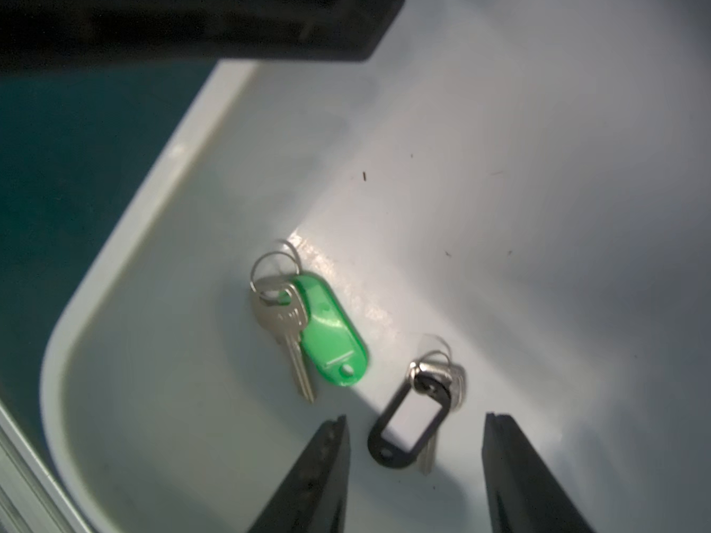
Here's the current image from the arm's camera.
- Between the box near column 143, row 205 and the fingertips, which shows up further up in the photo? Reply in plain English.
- In the photo, the box near column 143, row 205 appears further up.
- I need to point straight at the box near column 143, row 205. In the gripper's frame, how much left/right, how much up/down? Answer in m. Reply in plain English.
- Move the gripper 0.058 m to the left and 0.063 m up.
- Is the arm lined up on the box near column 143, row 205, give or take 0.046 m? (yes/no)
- No.
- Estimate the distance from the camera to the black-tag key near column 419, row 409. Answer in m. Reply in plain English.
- Approximately 0.156 m.
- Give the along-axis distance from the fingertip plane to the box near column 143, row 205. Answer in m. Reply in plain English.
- The box near column 143, row 205: 0.006 m.
